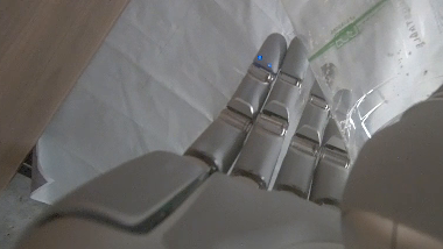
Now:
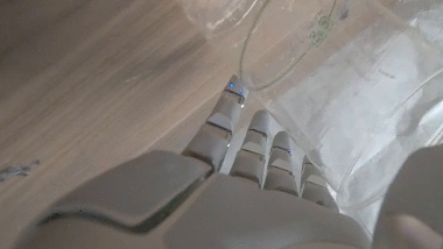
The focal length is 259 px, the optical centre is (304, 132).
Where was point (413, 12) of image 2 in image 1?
out of view
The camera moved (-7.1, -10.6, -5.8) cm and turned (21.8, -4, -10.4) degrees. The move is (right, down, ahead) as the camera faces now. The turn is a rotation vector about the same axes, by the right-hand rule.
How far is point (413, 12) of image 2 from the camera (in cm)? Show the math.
Same point in image 1: out of view, so can't triangulate
Depth by eye ≈ 64.3 cm
